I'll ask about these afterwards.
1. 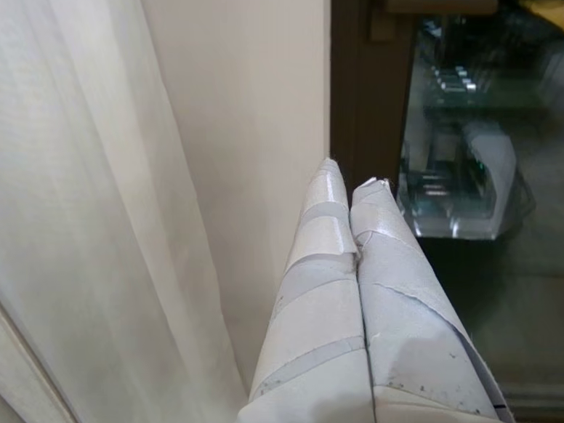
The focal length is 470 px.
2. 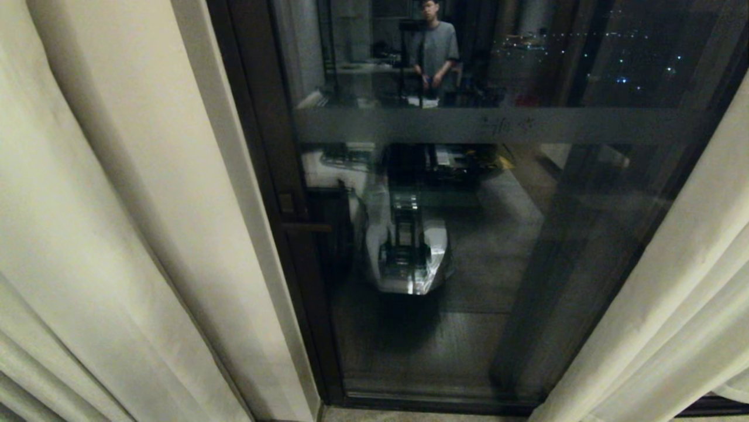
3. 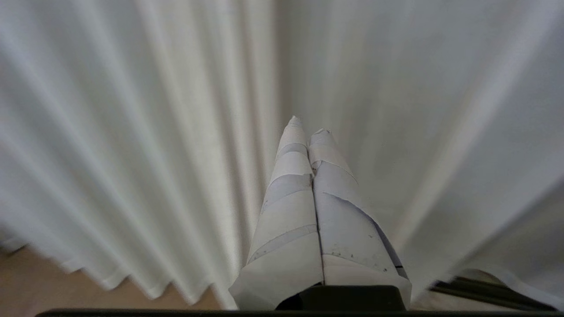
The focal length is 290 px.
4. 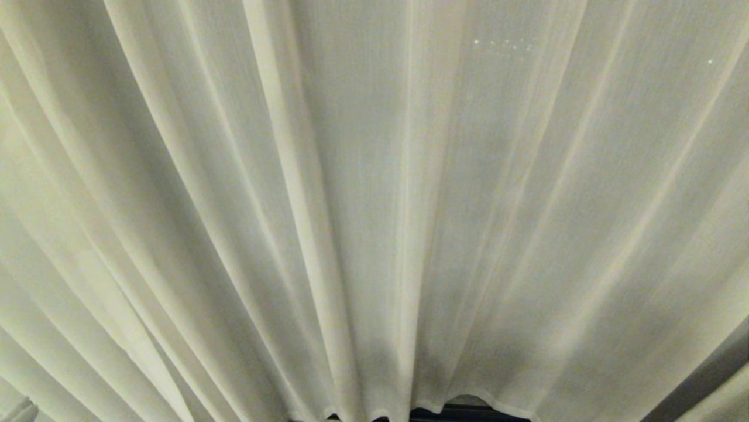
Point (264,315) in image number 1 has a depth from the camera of 79.4 cm.
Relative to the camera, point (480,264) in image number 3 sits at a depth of 113.5 cm.
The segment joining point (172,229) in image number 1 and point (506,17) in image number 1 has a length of 49.0 cm.
